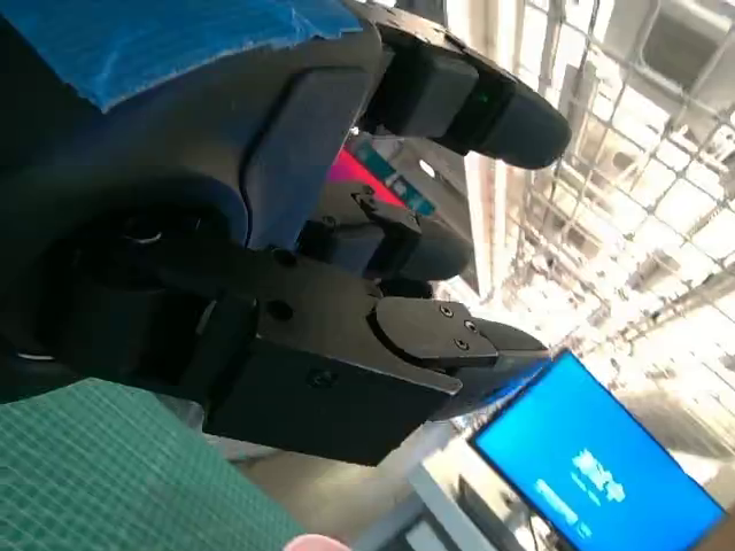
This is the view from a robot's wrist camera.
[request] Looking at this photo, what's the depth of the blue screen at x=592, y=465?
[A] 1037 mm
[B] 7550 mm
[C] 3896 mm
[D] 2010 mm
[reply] [A]
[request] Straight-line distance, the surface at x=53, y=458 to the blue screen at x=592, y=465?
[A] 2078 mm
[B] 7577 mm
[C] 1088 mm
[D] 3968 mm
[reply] [C]
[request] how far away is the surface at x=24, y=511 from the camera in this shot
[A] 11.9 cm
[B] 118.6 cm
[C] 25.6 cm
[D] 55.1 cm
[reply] [C]
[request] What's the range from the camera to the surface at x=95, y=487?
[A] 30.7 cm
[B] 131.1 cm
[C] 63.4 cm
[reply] [A]
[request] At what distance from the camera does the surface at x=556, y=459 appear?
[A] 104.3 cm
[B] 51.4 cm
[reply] [A]
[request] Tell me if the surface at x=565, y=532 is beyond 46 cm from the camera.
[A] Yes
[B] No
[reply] [A]
